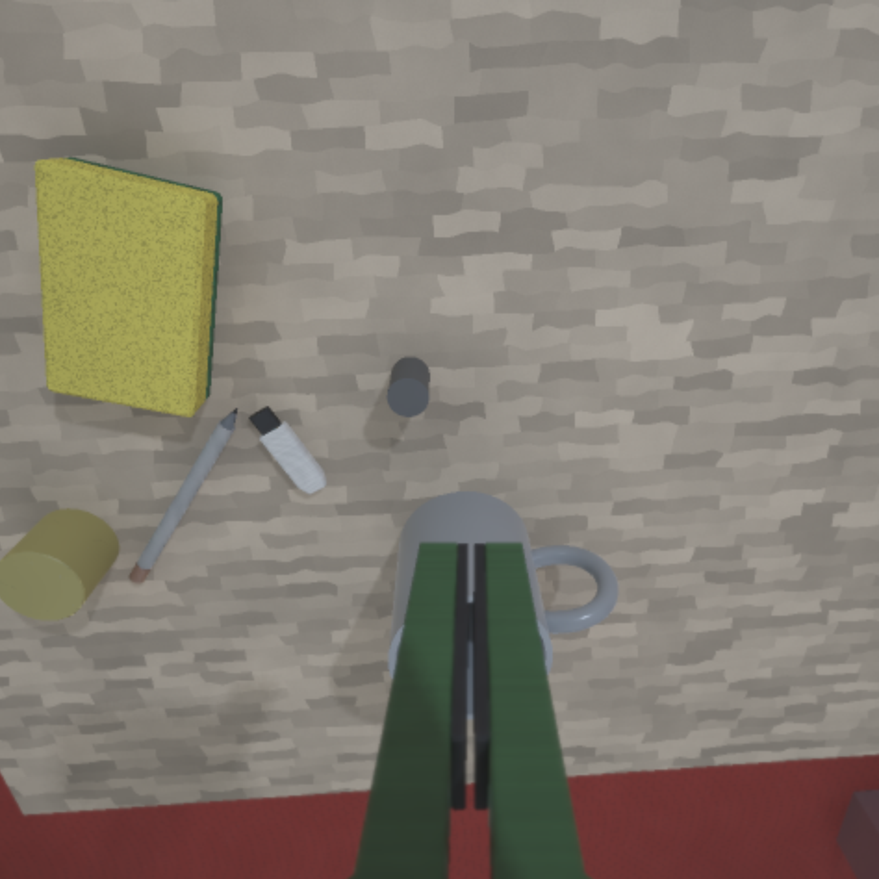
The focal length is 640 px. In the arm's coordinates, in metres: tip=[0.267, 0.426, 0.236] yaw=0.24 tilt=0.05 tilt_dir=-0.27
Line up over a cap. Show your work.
Cap: at (408, 386)
Where the gripper would land: (451, 294)
Gap right in the picture ≈ -0.019 m
Gap up in the picture ≈ -0.032 m
Picture right, in the arm's axes = (cos(yaw), sin(yaw)) = (cos(0.24), sin(0.24)) = (0.971, 0.238)
Picture up, in the arm's axes = (-sin(yaw), cos(yaw)) = (-0.238, 0.971)
Move = gap right × picture right + gap up × picture up = -0.019 × (0.971, 0.238) + (-0.032) × (-0.238, 0.971) = (-0.011, -0.036) m
Target = tip + move = (0.267, 0.426) + (-0.011, -0.036) = (0.256, 0.390) m
Length of the move = √((-0.011)² + (-0.036)²) = 0.038 m
Already lined up (within 0.02 m)? 0.038 ≥ 0.02, so no
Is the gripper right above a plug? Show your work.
Plug: at (288, 451)
Where the gripper would land: (451, 294)
Gap right in the picture ≈ -0.079 m
Gap up in the picture ≈ -0.072 m
Picture right, in the arm's axes = (cos(yaw), sin(yaw)) = (cos(0.24), sin(0.24)) = (0.971, 0.238)
Picture up, in the arm's axes = (-sin(yaw), cos(yaw)) = (-0.238, 0.971)
Move = gap right × picture right + gap up × picture up = -0.079 × (0.971, 0.238) + (-0.072) × (-0.238, 0.971) = (-0.060, -0.089) m
Target = tip + move = (0.267, 0.426) + (-0.060, -0.089) = (0.207, 0.337) m
Length of the move = √((-0.060)² + (-0.089)²) = 0.107 m
Lined up (within 0.02 m)? 0.107 ≥ 0.02, so no
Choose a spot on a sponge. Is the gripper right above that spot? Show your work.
Sponge: at (127, 284)
Where the gripper would land: (451, 294)
Gap right in the picture ≈ -0.128 m
Gap up in the picture ≈ 0.011 m
Picture right, in the arm's axes = (cos(yaw), sin(yaw)) = (cos(0.24), sin(0.24)) = (0.971, 0.238)
Picture up, in the arm's axes = (-sin(yaw), cos(yaw)) = (-0.238, 0.971)
Move = gap right × picture right + gap up × picture up = -0.128 × (0.971, 0.238) + 0.011 × (-0.238, 0.971) = (-0.127, -0.020) m
Target = tip + move = (0.267, 0.426) + (-0.127, -0.020) = (0.140, 0.406) m
Length of the move = √((-0.127)² + (-0.020)²) = 0.129 m
Lined up (within 0.02 m)? 0.129 ≥ 0.02, so no
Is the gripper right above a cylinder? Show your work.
Cylinder: at (56, 564)
Where the gripper would land: (451, 294)
Gap right in the picture ≈ -0.182 m
Gap up in the picture ≈ -0.113 m
Picture right, in the arm's axes = (cos(yaw), sin(yaw)) = (cos(0.24), sin(0.24)) = (0.971, 0.238)
Picture up, in the arm's axes = (-sin(yaw), cos(yaw)) = (-0.238, 0.971)
Move = gap right × picture right + gap up × picture up = -0.182 × (0.971, 0.238) + (-0.113) × (-0.238, 0.971) = (-0.150, -0.153) m
Target = tip + move = (0.267, 0.426) + (-0.150, -0.153) = (0.117, 0.273) m
Length of the move = √((-0.150)² + (-0.153)²) = 0.214 m
Lined up (within 0.02 m)? 0.214 ≥ 0.02, so no
